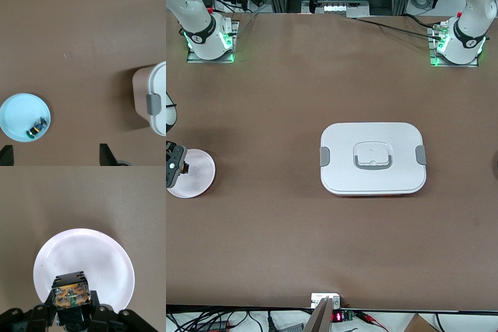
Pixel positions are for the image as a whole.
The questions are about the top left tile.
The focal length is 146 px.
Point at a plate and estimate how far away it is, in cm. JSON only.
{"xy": [16, 113], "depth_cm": 54.1}
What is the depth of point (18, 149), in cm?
56.7
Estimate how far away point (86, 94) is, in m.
0.56
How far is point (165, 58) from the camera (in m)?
0.57
